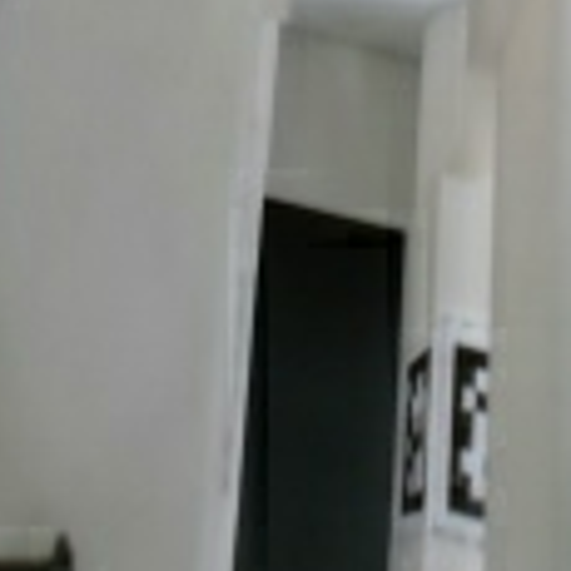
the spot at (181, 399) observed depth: 101 millimetres
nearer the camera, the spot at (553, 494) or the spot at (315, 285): The spot at (553, 494)
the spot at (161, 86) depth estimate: 102 millimetres
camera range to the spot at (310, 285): 221 millimetres
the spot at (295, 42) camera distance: 206 millimetres
